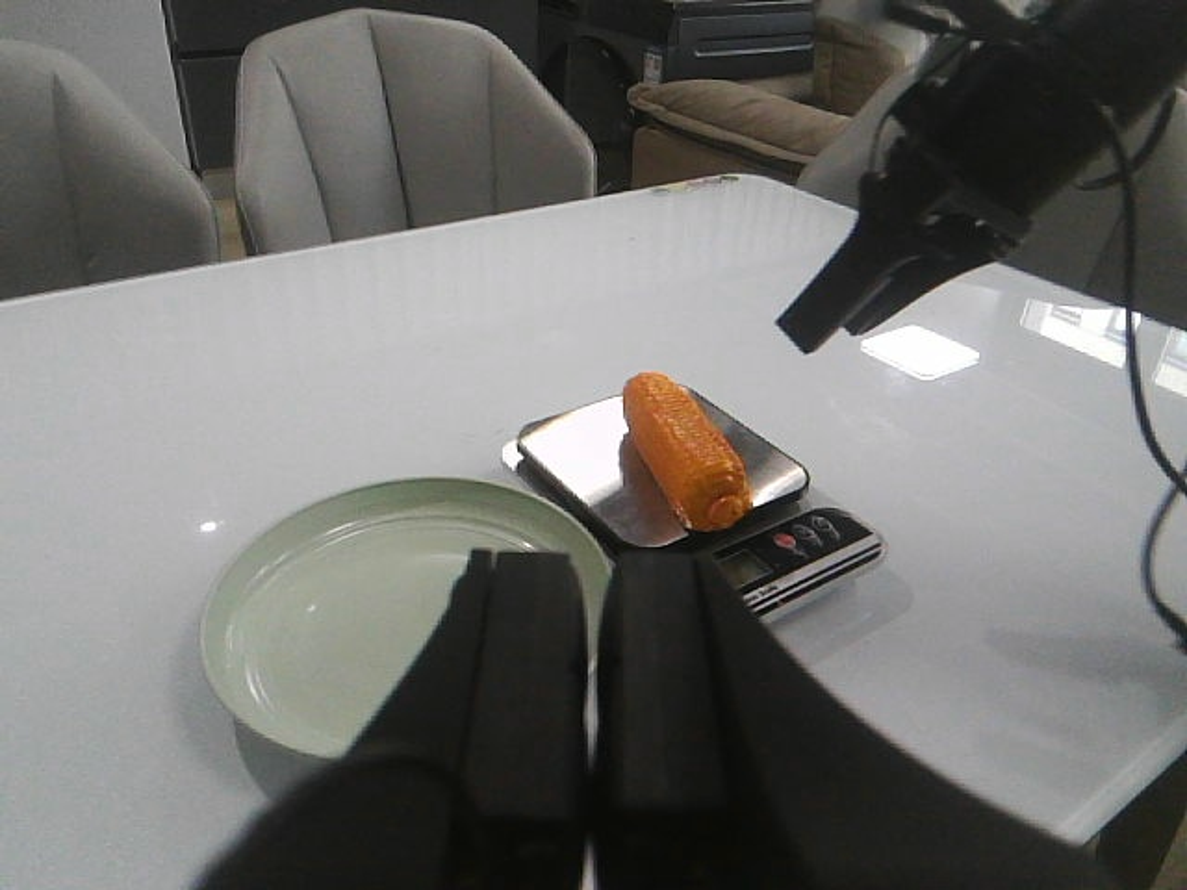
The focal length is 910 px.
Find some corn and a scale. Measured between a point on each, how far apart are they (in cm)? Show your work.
Corn: at (698, 471), depth ≈ 47.1 cm
Scale: at (798, 542), depth ≈ 50.7 cm
Offset in the image plane ≈ 7.3 cm
Depth offset = 50.7 − 47.1 = 3.6 cm
Straight-line distance = √(offset in the image plane² + depth offset²) = √(7.3² + 3.6²) = 8.1 cm
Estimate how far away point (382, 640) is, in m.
0.450
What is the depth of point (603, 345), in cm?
75.5
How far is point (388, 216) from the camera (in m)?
1.261
